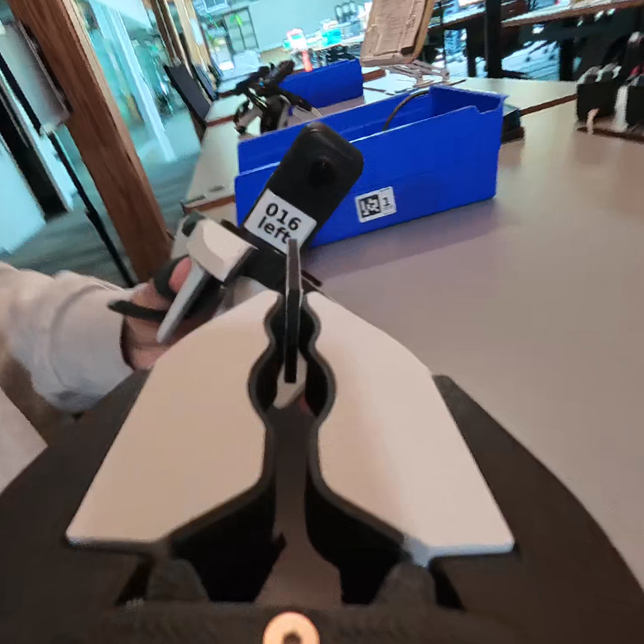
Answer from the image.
> Say the depth of pixel x=127, y=606. Report lengths in cm.
Roughly 5.6 cm.
> If I'm looking through this camera, how far away is pixel x=308, y=283? Report lengths in cm.
Roughly 24.7 cm.
> Which is more close to camera, pixel x=93, y=319 or pixel x=268, y=576?
Pixel x=268, y=576.
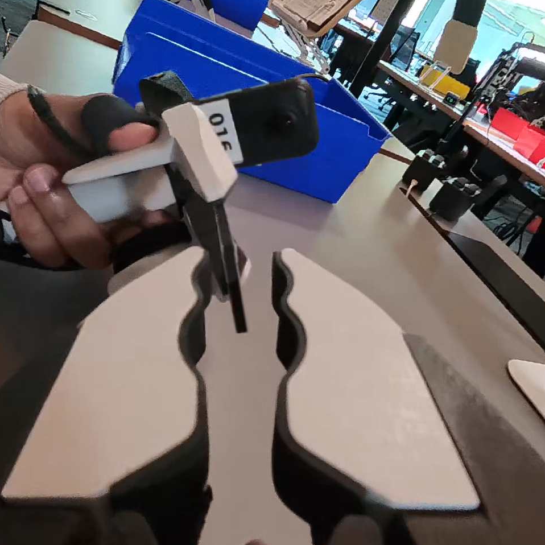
> Say the depth of pixel x=95, y=247. Report lengths in cm.
Roughly 22.1 cm.
> If I'm looking through this camera, how far away is pixel x=462, y=100? Report lengths in cm.
Roughly 289.0 cm.
> Which is more close to camera, pixel x=472, y=499 or pixel x=480, y=125?
Pixel x=472, y=499.
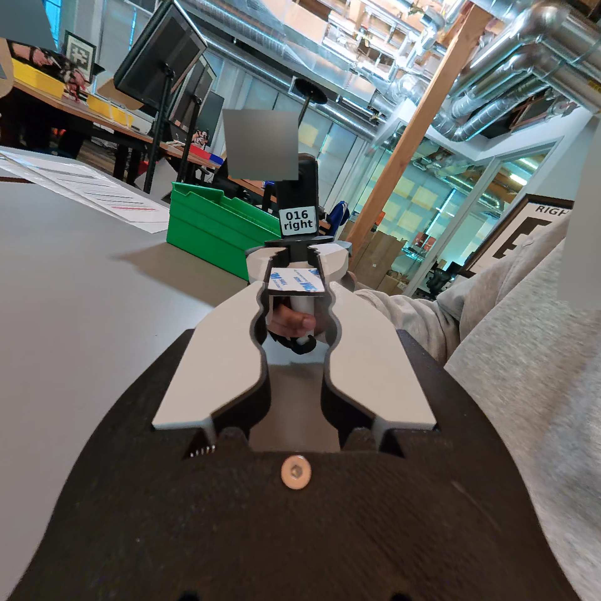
> Say the depth of pixel x=3, y=474. Report lengths in cm.
Roughly 12.2 cm.
> If I'm looking through this camera, how far away is pixel x=137, y=349? Report lengths in cm.
Roughly 22.1 cm.
> Which is more close to camera, pixel x=549, y=114 or pixel x=403, y=115?
Pixel x=549, y=114.
